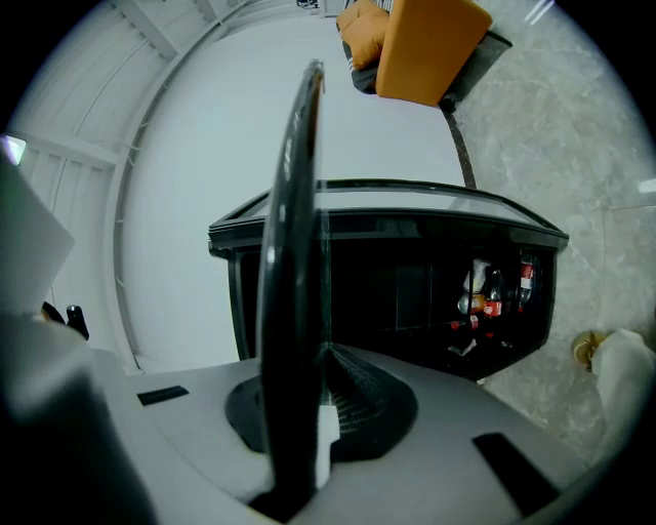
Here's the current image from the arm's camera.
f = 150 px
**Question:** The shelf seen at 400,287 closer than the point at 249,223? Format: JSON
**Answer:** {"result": false}

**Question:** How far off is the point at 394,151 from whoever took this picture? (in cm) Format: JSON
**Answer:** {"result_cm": 60.5}

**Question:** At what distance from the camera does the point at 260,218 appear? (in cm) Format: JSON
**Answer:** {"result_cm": 22.6}

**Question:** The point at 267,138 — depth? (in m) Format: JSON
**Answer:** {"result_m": 0.627}

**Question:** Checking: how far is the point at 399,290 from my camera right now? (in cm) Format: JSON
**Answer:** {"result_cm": 54.7}

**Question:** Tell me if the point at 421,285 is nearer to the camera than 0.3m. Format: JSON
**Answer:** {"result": false}

